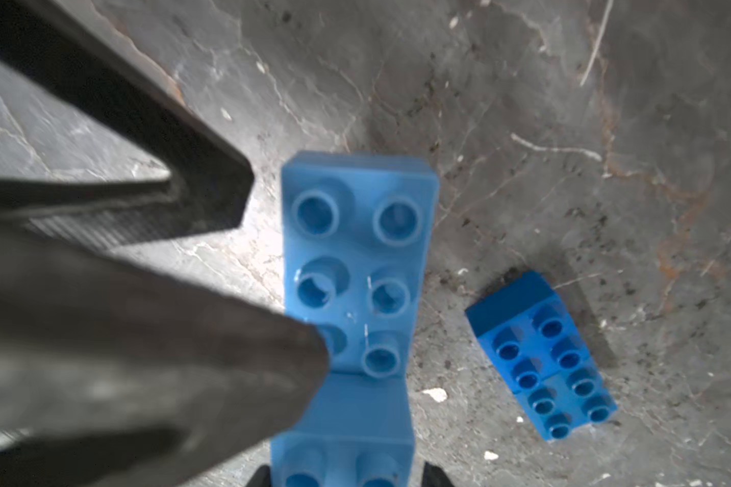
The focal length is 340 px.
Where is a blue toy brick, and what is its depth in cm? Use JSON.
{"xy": [526, 332], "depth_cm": 12.6}
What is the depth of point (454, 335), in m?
0.151
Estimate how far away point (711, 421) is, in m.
0.167
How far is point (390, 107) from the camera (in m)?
0.113
